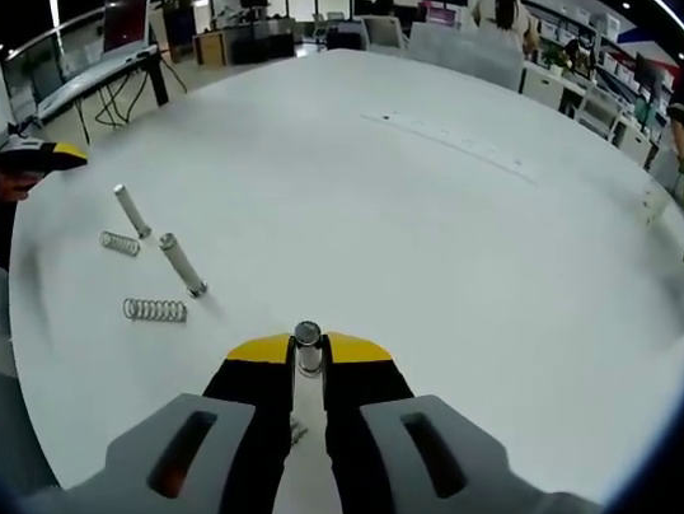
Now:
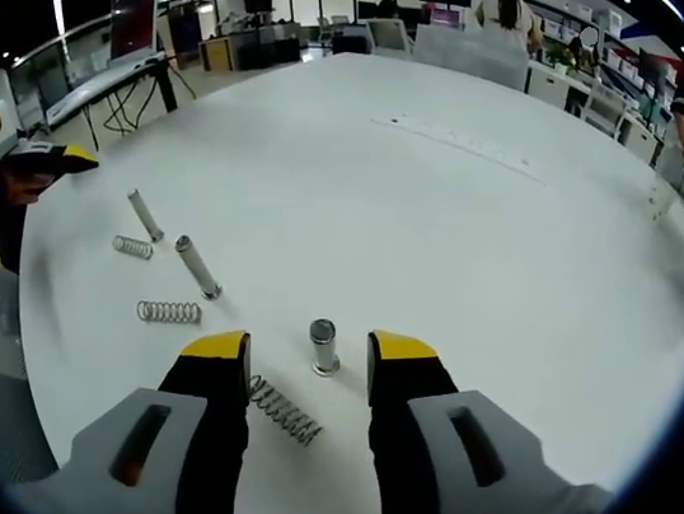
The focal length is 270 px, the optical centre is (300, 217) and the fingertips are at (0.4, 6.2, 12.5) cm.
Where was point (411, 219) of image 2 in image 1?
[402, 218]
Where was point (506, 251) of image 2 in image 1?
[498, 252]
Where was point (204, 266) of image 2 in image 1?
[188, 264]
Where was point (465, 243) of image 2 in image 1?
[457, 244]
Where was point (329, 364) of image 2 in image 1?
[315, 365]
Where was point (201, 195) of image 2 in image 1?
[189, 190]
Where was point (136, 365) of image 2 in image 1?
[125, 363]
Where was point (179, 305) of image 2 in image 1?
[165, 304]
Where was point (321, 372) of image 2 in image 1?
[306, 372]
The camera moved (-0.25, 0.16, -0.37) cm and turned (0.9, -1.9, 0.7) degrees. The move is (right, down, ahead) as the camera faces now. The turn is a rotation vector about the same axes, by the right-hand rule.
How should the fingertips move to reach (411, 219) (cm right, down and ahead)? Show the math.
Match in image 1: (402, 218)
Lens distortion: small
Corrected for the turn = (402, 218) rotated by (-0.9, 1.9, -0.7) degrees = (412, 221)
Shift in y = 221 − 219 = 2 px, too small to triangulate
Estimated depth ≈ 23.1 cm
Right of the camera ≈ 10.1 cm
Down from the camera ≈ 0.2 cm
From the fingertips = (right, down, depth) − fingertips = (10.1, 0.2, 23.1) − (0.4, 6.2, 12.5) = (9.7, -6.0, 10.6) cm
If I closed now, would that point be between the fingertips? no
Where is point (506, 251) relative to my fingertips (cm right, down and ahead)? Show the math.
Match in image 1: (498, 252)
Lens distortion: too large to triangulate
Estimated depth ≈ 18.8 cm
Right of the camera ≈ 18.4 cm
Down from the camera ≈ 3.0 cm
From the fingertips = (right, down, depth) − fingertips = (18.4, 3.0, 18.8) − (0.4, 6.2, 12.5) = (18.0, -3.2, 6.3) cm
If I closed now, would that point be between the fingertips? no
